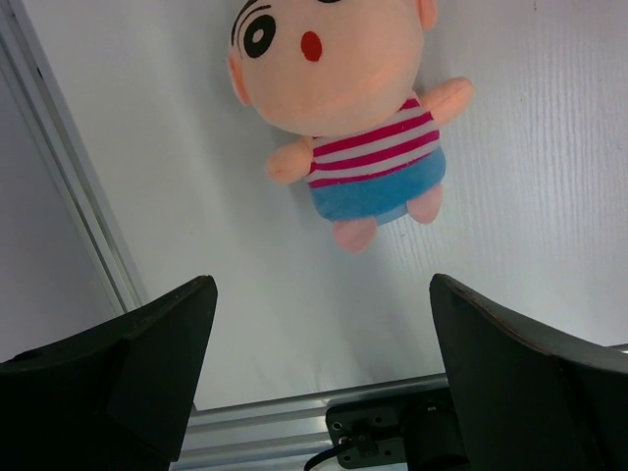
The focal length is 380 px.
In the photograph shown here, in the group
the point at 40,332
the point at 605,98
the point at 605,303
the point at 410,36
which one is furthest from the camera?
the point at 40,332

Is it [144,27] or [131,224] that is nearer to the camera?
[144,27]

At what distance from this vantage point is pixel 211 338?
356 mm

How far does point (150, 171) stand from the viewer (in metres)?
0.313

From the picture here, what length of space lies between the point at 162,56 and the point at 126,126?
0.062 m

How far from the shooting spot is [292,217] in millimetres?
312

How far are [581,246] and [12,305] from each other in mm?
459

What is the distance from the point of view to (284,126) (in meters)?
0.224

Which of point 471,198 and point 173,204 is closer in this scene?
point 471,198

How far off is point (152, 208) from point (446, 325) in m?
0.273

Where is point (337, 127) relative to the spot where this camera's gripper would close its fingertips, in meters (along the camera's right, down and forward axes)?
(0.009, -0.080, 0.066)

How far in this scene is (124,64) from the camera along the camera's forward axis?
0.289 m

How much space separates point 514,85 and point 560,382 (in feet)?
0.847

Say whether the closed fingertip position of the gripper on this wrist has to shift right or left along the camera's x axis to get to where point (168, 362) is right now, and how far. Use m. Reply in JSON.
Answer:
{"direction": "left", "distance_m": 0.043}

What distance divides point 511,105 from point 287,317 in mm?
244

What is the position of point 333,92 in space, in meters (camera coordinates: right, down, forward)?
(0.007, -0.074, 0.198)

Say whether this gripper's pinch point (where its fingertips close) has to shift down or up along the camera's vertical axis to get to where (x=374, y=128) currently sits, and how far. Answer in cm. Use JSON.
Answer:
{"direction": "up", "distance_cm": 8.1}

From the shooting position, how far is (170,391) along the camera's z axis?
0.107 m

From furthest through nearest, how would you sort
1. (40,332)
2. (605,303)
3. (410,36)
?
1. (40,332)
2. (605,303)
3. (410,36)

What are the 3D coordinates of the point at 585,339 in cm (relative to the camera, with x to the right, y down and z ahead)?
(22.5, 8.7, 32.0)

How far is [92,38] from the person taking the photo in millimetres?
285

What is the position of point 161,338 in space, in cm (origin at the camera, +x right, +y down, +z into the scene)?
(-4.2, 2.7, 10.2)

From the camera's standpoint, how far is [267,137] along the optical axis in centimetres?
29.5

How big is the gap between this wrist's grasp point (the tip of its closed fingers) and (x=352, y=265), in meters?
0.173

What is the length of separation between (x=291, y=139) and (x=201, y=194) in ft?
0.289

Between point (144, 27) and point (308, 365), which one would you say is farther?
point (308, 365)

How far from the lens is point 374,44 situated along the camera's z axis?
188 mm
